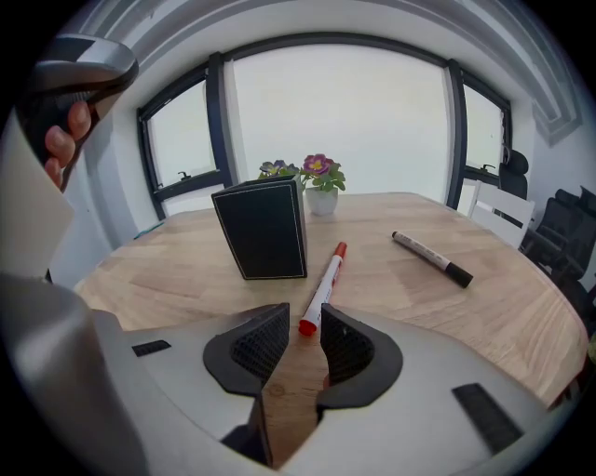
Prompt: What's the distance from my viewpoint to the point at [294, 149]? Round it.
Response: Roughly 80 cm.

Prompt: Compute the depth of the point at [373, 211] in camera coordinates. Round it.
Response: Its depth is about 36 cm.

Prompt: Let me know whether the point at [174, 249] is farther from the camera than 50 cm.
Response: No.

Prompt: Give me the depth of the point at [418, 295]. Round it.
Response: I'd estimate 12 cm.

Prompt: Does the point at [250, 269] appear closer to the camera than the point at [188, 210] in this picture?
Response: Yes.

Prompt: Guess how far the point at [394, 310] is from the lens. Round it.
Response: That's 12 cm.

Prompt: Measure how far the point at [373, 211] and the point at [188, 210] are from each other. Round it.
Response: Roughly 136 cm in a straight line.

